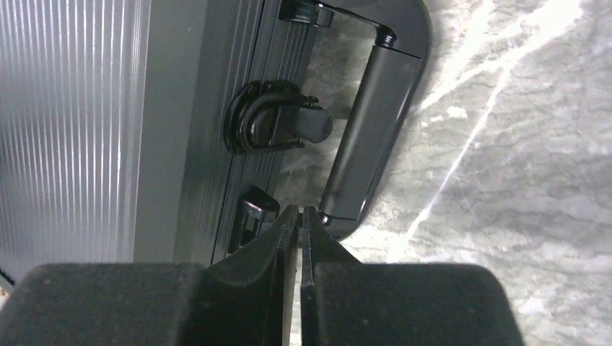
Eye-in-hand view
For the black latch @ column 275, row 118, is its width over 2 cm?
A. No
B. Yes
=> B. Yes
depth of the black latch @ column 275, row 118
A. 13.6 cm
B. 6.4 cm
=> A. 13.6 cm
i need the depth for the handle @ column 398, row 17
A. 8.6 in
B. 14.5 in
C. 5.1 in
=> C. 5.1 in
